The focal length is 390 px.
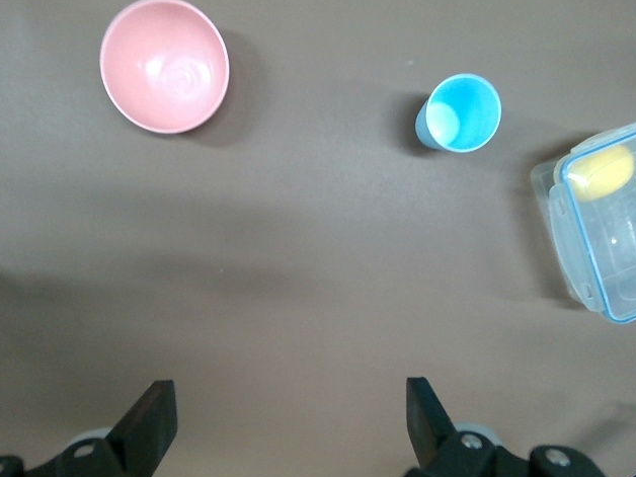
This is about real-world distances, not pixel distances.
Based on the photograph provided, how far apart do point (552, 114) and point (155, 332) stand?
562mm

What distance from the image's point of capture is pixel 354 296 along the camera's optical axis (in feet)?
1.632

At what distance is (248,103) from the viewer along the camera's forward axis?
463 mm

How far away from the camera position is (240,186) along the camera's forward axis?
18.74 inches

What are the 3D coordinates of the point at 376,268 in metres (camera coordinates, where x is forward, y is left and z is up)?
(0.493, -0.073, -0.038)

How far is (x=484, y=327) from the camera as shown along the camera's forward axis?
506mm

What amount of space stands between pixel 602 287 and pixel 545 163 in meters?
0.156

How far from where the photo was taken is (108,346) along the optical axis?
0.503 metres

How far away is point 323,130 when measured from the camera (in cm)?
46.8

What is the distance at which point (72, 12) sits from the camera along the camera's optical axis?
1.465ft

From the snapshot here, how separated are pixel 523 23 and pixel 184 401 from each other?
0.628 m

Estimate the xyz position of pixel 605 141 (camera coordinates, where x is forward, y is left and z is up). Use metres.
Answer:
(0.408, -0.302, 0.102)

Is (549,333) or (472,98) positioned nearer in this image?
(472,98)

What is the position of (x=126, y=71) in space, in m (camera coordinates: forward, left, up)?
(0.420, 0.206, 0.180)

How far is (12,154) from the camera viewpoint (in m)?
0.467

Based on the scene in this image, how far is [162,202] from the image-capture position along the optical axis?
47.7 centimetres

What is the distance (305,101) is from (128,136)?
215 millimetres

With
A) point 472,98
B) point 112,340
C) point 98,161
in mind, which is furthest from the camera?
point 112,340

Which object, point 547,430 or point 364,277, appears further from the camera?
point 547,430

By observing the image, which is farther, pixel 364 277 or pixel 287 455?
pixel 287 455

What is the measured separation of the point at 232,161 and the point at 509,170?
0.338 meters

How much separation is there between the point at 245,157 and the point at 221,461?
1.337 feet

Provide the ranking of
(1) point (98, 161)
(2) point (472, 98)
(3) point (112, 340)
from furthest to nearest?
(3) point (112, 340) → (1) point (98, 161) → (2) point (472, 98)
